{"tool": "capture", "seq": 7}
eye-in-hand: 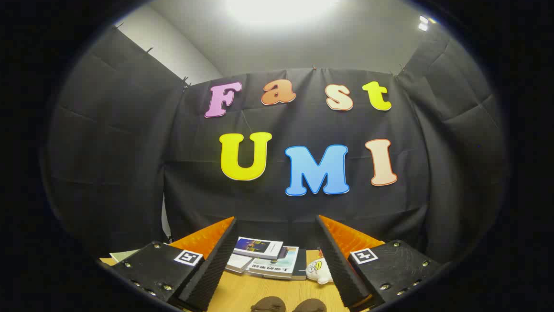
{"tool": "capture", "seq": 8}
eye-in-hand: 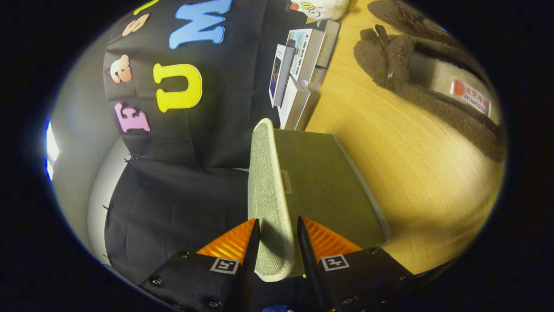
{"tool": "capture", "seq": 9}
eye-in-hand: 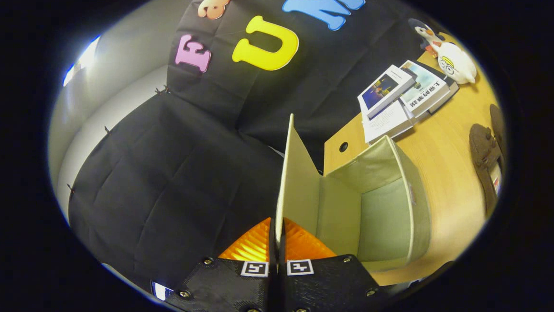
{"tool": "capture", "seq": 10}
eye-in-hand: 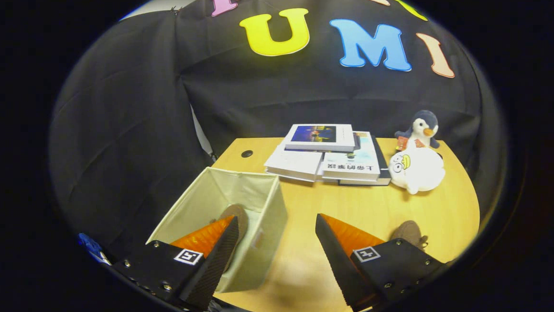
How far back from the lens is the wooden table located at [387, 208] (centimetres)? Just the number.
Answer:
31.8
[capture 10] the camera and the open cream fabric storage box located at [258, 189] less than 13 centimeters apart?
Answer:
no
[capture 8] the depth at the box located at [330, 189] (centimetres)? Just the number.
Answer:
19.6
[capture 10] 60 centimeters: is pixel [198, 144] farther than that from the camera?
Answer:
yes
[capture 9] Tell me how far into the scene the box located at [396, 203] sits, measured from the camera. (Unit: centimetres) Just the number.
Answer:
26.9
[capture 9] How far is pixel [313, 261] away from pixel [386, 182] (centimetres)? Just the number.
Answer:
36.5
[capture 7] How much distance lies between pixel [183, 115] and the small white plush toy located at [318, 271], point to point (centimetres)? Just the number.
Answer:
135.1
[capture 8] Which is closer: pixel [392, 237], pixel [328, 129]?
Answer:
pixel [392, 237]
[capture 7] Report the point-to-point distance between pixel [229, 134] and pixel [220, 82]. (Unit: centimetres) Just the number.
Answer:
56.0
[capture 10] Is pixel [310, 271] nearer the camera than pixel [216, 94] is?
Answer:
yes
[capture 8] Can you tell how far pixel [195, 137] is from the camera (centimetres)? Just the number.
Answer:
89.2
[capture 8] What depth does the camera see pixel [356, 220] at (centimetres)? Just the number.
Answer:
16.4
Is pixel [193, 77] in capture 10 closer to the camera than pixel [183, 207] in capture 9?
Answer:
no
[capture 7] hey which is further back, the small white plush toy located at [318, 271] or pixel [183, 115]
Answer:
pixel [183, 115]
